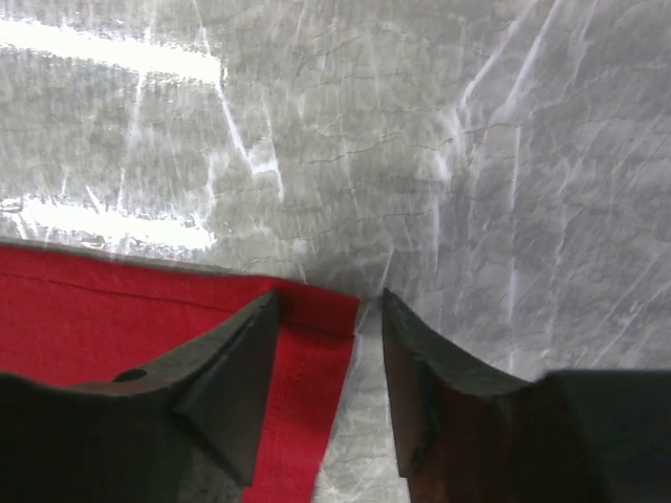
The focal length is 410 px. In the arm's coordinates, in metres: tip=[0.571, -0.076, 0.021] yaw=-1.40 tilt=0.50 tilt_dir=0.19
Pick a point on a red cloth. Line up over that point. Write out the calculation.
Red cloth: pixel (82, 319)
Spot straight below the gripper: (329, 298)
Offset right in the picture ≈ -0.095 m
Offset up in the picture ≈ -0.011 m
Picture right, in the arm's axes = (cos(yaw), sin(yaw)) = (cos(-1.40), sin(-1.40)) = (0.170, -0.985)
Picture up, in the arm's axes = (-sin(yaw), cos(yaw)) = (0.985, 0.170)
Move = offset right × picture right + offset up × picture up = -0.095 × (0.170, -0.985) + (-0.011) × (0.985, 0.170) = (-0.027, 0.092) m
Goal = tip + move = (0.571, -0.076) + (-0.027, 0.092) = (0.544, 0.016) m
Length of the move = √((-0.027)² + 0.092²) = 0.096 m
Lined up to begin with (within 0.02 m)? 0.096 ≥ 0.02, so no
